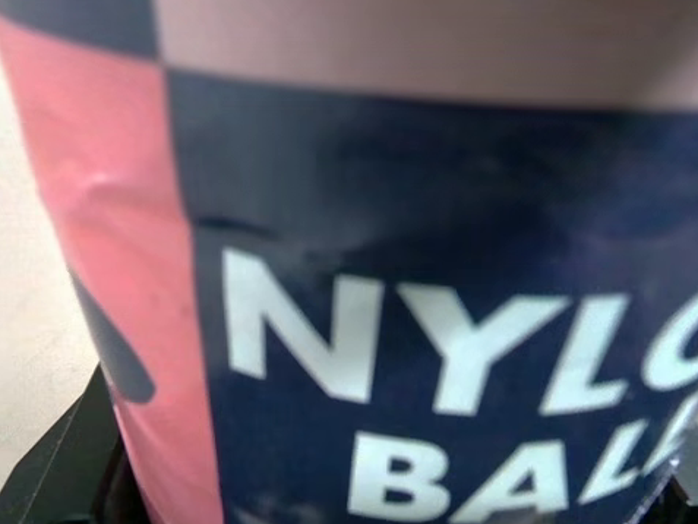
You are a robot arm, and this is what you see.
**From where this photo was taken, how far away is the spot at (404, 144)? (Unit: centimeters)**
Looks like 3.7 centimeters.

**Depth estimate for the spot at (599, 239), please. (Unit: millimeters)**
The camera is 39 millimeters from the spot at (599, 239).

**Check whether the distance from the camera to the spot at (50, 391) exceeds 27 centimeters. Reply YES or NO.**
NO

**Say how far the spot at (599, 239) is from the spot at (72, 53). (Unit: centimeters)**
Roughly 3.8 centimeters.

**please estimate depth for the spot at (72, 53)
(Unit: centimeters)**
4.0 centimeters from the camera.

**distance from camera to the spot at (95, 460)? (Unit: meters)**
The depth is 0.061 meters.

